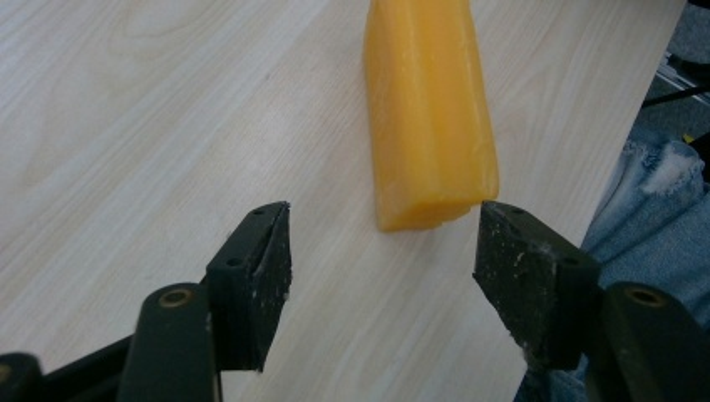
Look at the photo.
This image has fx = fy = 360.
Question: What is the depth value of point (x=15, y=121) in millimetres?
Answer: 169 mm

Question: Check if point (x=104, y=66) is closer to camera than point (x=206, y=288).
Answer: no

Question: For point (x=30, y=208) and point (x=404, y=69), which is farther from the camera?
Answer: point (x=30, y=208)

